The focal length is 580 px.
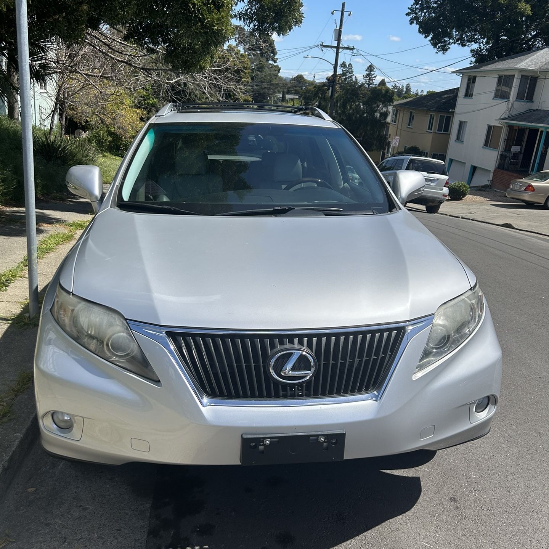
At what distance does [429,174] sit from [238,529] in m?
18.5

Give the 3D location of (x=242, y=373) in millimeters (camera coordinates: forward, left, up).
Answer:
(2338, 128, -396)

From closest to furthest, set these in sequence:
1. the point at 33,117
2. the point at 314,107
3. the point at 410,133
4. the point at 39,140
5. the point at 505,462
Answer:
the point at 505,462
the point at 314,107
the point at 39,140
the point at 33,117
the point at 410,133

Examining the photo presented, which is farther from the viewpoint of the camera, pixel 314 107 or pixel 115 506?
pixel 314 107

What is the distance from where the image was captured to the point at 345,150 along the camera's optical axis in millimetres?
4289

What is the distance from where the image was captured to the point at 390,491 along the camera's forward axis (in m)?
2.96

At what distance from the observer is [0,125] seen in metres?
12.1

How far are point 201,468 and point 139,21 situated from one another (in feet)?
23.8

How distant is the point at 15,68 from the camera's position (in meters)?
8.34

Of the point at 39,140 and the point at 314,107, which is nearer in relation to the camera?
the point at 314,107

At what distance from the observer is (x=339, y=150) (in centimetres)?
430

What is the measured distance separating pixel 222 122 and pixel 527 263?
7.13 m

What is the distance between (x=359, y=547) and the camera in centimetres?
256

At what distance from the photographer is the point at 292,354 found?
7.68ft

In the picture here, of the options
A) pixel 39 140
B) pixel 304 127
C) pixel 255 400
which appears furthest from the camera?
pixel 39 140

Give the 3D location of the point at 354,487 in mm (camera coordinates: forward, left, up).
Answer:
(2975, -409, -1088)

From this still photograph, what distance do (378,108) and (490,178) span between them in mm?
20810

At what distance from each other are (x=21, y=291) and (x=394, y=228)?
350 cm

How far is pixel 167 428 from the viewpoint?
2.29 m

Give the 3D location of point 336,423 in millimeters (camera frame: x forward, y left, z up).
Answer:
(2316, -247, -593)

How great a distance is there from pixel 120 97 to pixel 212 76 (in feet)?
20.7

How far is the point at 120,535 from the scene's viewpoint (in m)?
2.59

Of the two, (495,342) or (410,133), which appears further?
(410,133)
